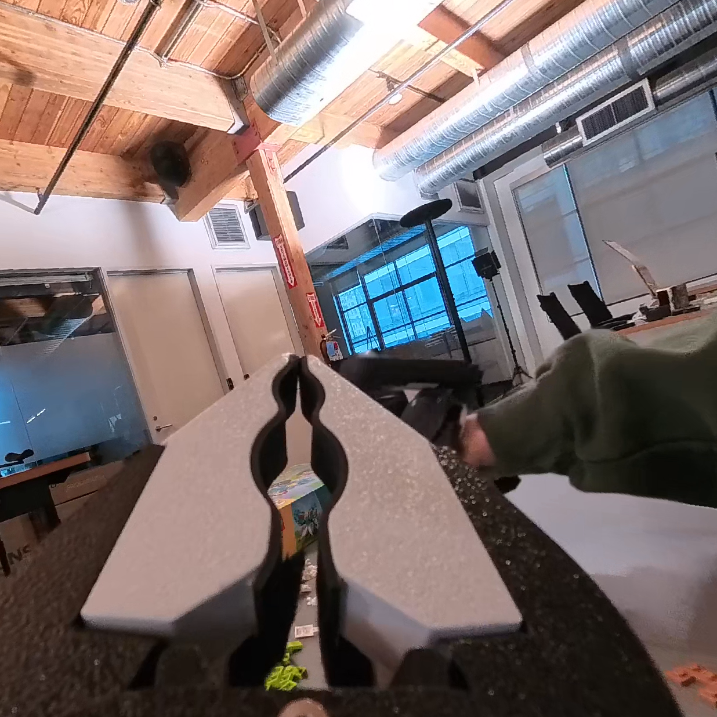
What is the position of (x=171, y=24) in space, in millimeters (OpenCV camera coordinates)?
(-1273, -2199, 3238)

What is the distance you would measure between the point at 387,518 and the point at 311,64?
128.00 inches

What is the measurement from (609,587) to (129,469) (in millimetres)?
358

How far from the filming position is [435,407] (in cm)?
41.0

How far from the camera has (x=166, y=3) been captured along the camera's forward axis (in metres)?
3.078

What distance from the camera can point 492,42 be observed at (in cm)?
492.3

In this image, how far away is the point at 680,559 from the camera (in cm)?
34.8

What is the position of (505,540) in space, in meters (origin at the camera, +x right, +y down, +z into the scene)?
(0.023, 0.030, 0.077)

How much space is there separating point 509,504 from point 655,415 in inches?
12.88

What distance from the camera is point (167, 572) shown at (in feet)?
0.209

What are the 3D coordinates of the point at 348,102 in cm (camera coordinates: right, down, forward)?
(-15.0, -246.7, 492.0)

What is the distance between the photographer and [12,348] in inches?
131.73

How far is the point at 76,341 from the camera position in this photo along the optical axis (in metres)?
3.727

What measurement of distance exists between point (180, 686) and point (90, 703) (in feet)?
0.034

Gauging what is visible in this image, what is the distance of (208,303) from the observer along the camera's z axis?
189.16 inches

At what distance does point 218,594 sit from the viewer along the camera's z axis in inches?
2.42
